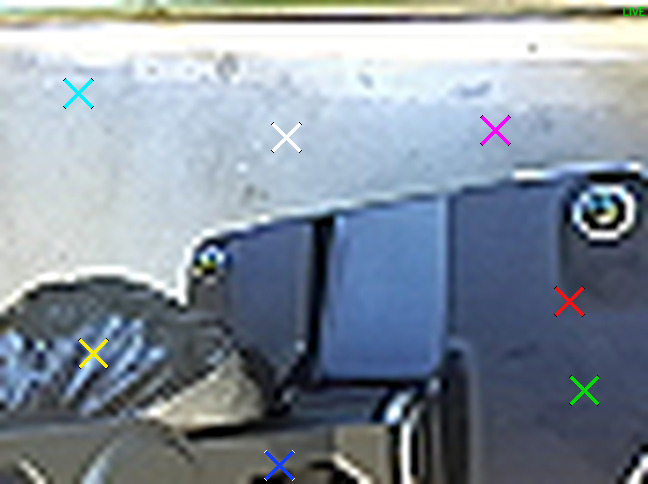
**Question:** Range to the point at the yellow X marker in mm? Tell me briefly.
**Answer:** It's roughly 607 mm from the lens.

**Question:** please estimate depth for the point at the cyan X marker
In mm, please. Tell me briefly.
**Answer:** Around 1620 mm.

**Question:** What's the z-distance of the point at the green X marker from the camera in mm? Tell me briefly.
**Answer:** Close to 634 mm.

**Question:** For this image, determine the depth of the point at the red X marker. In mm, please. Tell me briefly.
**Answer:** It's about 668 mm away.

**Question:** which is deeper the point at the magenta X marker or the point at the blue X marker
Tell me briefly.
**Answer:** My answer is the point at the magenta X marker.

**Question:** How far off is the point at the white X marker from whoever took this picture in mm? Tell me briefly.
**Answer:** That's 1245 mm.

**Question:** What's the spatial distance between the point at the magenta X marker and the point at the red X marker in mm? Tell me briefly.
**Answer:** That's roughly 422 mm.

